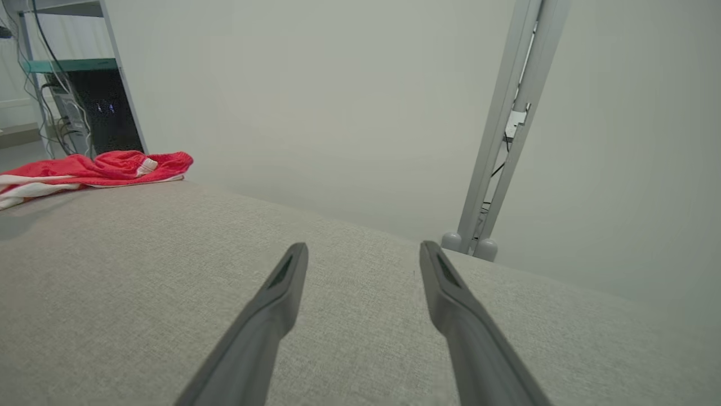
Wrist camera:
Question: does the metal post @ x=507, y=124 sit further than 80 cm away from the lens
Answer: No.

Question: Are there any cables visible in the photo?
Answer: Yes, there are cables visible.

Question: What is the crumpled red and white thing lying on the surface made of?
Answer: Fabric

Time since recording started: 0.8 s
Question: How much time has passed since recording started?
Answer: 0.8 s

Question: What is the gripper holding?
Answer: Nothing

